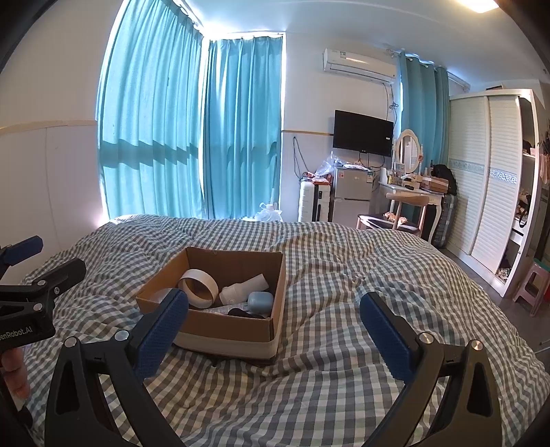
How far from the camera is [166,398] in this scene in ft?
0.633

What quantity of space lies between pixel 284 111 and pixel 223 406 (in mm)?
2478

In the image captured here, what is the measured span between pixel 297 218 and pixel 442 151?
7.333 ft

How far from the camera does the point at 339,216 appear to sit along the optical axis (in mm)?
2082

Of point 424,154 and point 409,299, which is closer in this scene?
point 409,299

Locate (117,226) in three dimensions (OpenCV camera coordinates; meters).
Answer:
(-0.573, -0.016, 0.620)

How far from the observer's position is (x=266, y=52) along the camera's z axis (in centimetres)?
186.9

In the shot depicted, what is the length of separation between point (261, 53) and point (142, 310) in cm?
277.0

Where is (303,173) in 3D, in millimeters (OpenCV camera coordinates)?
(327, -658, 2331)

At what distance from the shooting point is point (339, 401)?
0.156 metres

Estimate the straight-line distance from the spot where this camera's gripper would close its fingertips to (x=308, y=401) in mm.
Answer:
153

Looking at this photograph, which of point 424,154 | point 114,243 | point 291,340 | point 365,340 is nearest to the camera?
point 365,340

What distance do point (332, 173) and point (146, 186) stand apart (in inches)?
67.87

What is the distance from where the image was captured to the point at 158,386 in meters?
0.201

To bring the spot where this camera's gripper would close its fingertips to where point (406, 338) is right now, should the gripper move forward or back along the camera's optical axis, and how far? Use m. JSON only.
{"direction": "back", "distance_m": 0.066}

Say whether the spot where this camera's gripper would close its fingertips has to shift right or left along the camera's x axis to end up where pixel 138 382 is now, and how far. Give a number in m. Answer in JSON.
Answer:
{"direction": "left", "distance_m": 0.042}

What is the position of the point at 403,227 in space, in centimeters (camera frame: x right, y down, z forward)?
(104.5, -3.1, 150.7)

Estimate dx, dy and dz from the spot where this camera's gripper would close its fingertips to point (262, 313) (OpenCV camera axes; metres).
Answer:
(-0.023, 0.111, 0.235)

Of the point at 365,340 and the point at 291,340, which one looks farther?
the point at 291,340

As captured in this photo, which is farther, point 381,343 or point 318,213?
point 318,213

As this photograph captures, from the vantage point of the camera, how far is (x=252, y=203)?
2.588m

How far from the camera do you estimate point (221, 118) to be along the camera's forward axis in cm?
218.2

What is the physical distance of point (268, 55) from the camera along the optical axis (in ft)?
6.204

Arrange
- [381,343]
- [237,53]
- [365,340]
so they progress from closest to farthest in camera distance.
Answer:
[381,343] < [365,340] < [237,53]

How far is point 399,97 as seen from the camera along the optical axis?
190.6 centimetres

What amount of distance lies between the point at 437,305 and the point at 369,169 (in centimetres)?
211.0

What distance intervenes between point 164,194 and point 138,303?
60.22 inches
